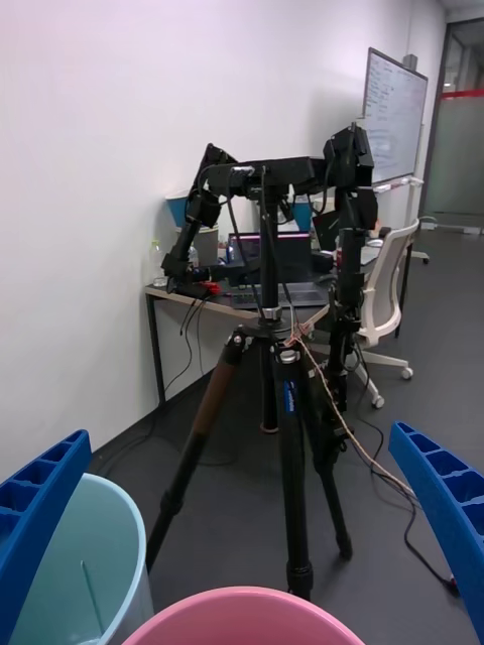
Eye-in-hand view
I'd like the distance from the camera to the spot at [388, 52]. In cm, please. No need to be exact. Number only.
365
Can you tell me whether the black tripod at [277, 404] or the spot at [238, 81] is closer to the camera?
black tripod at [277, 404]
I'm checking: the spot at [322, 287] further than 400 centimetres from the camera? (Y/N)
N
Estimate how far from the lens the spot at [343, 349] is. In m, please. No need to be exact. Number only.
0.67
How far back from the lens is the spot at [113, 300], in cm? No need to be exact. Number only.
169
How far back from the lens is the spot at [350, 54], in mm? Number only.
3006
